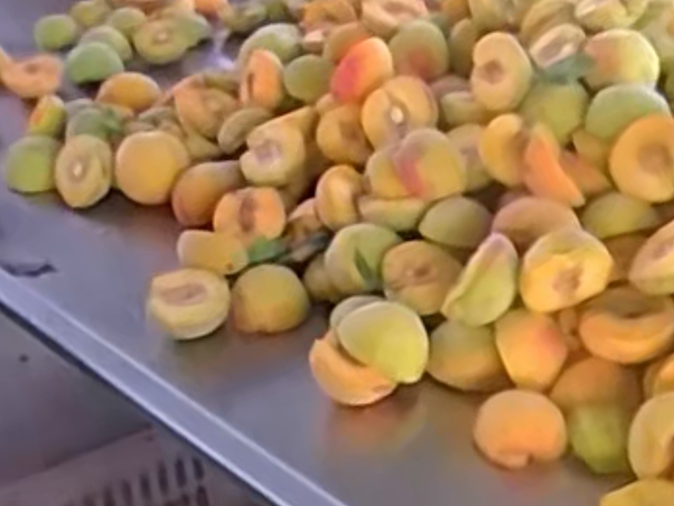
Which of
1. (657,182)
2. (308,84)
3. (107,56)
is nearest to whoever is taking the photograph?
(657,182)

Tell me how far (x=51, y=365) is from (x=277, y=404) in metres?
0.69

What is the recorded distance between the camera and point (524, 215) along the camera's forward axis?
761mm

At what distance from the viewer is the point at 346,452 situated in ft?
2.42

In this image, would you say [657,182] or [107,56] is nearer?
[657,182]

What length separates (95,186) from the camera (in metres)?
0.96

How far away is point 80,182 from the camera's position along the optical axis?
0.97m

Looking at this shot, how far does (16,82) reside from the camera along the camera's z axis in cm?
120.1

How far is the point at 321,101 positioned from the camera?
0.95 meters

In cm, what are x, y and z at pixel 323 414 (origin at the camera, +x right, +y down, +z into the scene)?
(-0.9, 10.9, 74.7)

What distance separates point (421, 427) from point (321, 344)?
0.281ft

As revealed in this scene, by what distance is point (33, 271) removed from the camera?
2.961 ft

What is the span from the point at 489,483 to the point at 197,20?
0.78m

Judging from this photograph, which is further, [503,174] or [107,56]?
[107,56]

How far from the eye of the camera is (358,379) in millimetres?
728

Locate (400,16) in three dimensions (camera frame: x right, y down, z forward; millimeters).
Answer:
(59, -218, 1017)

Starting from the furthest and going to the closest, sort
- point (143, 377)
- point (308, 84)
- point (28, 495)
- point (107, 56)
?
point (107, 56)
point (308, 84)
point (28, 495)
point (143, 377)

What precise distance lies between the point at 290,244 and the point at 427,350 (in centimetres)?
16.0

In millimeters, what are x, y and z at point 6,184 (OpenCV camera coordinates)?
(-300, -62, 1004)

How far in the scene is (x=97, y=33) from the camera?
1.29 m

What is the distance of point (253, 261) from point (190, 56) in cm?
50.7

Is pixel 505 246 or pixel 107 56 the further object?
pixel 107 56

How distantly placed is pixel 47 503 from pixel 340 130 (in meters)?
0.38
